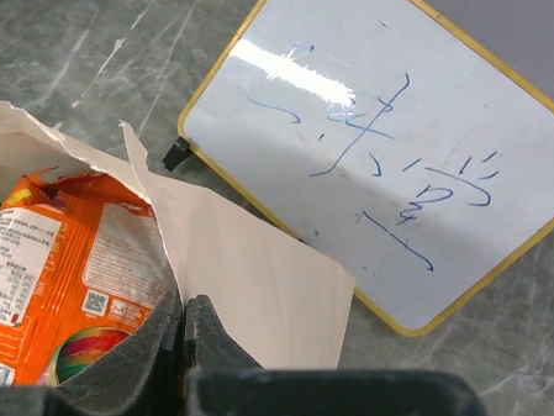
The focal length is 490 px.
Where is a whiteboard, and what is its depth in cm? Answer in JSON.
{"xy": [363, 126], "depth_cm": 40.5}
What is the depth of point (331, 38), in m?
0.398
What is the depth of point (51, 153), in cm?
27.5
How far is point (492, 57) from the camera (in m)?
0.361
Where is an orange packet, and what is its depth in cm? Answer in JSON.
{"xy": [67, 272], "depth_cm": 25.5}
